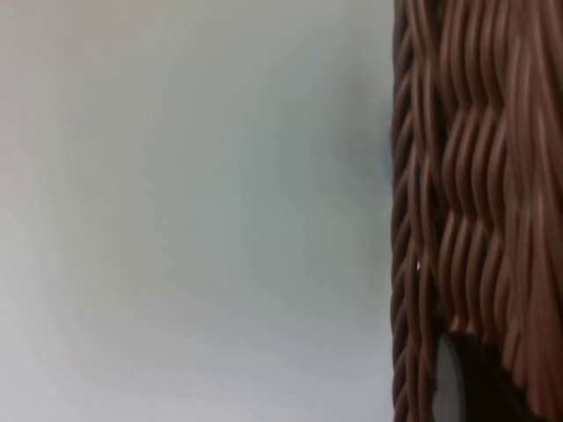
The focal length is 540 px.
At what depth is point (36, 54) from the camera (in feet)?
0.964

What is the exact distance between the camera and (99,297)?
0.305 metres

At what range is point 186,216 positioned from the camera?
0.326m

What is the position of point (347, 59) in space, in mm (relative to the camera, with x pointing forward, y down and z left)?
(375, -112, -43)

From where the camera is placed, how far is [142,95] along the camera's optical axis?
12.48 inches

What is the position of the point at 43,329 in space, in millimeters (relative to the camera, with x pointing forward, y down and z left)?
(293, 59, 130)

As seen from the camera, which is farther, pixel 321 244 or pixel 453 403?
pixel 321 244

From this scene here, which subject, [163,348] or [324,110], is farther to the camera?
[324,110]

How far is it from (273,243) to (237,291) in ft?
0.126

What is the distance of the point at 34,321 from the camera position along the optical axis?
0.291 meters

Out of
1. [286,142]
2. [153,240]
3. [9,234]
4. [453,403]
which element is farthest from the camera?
[286,142]

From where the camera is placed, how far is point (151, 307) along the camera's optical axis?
0.317 metres

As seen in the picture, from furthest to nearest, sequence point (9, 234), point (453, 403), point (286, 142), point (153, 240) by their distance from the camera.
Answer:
point (286, 142)
point (153, 240)
point (9, 234)
point (453, 403)

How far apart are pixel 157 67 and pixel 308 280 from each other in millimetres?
164

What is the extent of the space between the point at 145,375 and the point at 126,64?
181 mm

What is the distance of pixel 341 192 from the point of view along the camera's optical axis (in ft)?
1.220

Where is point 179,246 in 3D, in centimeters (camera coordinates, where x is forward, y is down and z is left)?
(32.4, 1.6, 6.3)

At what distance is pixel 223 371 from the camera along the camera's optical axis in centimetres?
33.4

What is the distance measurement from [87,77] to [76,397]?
178 millimetres

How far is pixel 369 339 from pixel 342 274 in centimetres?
5.1

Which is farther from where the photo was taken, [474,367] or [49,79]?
[49,79]

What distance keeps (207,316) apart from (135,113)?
0.128m

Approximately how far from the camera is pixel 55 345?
29.5 centimetres
